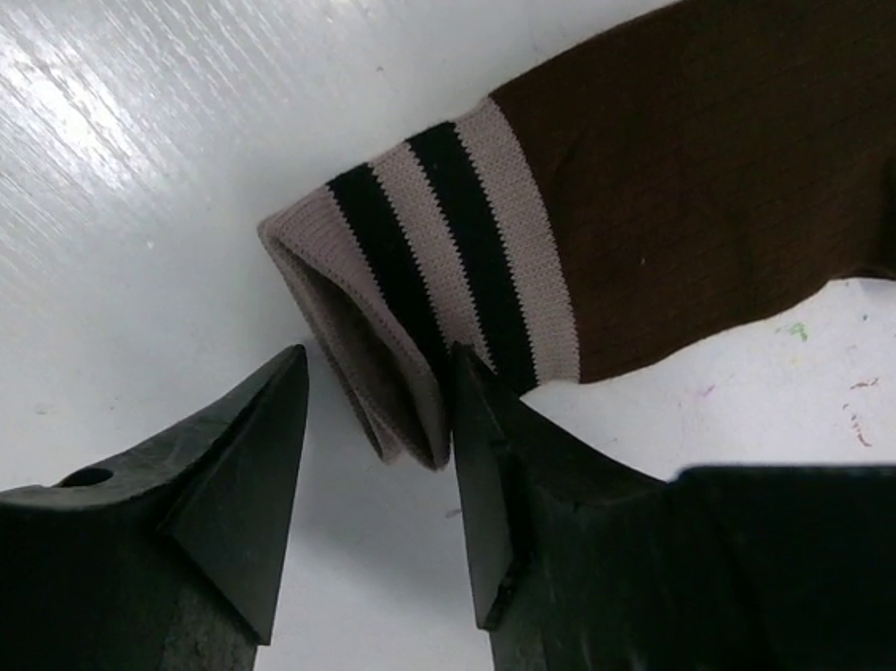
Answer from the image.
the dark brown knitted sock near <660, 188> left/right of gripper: right
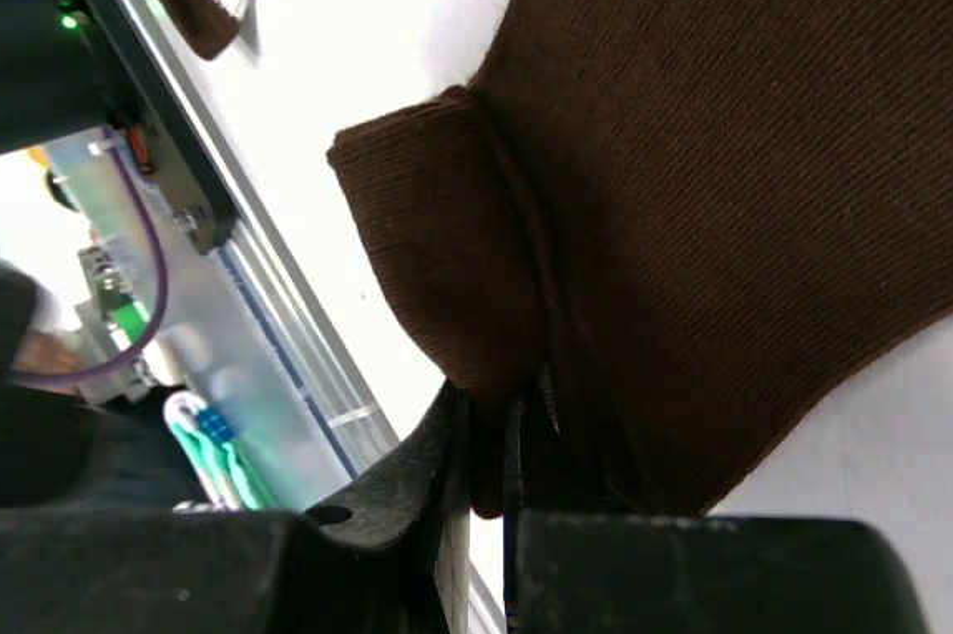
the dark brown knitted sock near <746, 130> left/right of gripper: right
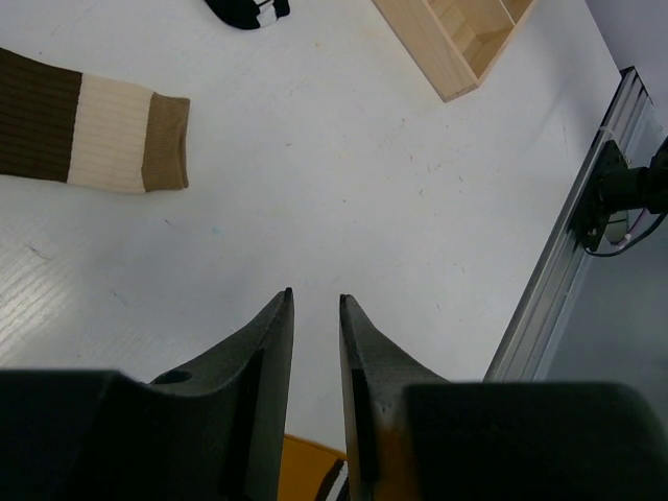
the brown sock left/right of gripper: left
